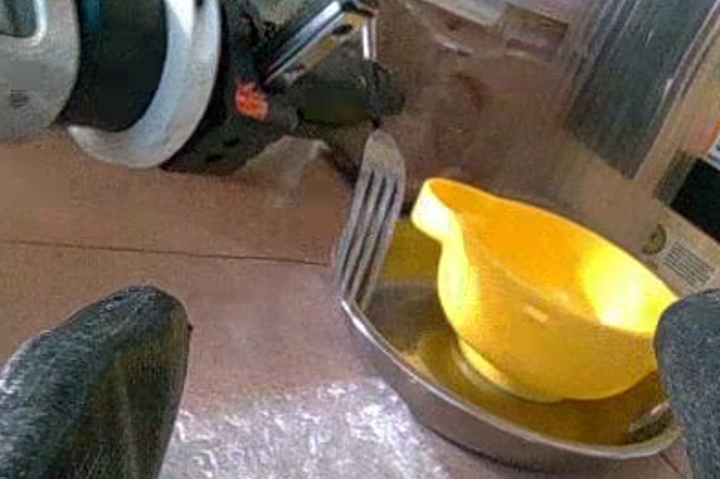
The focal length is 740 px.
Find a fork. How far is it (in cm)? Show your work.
Pixel: (360, 250)
Edge pixels: (348, 300), (393, 141)
Span in pixels = √((393 − 348)² + (300 − 141)²) = 165 px
True span ≈ 6.9 cm
Depth = focal length × true span / span in pixels = 740 × 6.9 / 165 = 30.9 cm
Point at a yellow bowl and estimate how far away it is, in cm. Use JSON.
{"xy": [553, 312], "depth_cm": 27.4}
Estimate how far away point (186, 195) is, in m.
0.37
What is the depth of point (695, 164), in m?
0.41
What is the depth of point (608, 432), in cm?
30.0
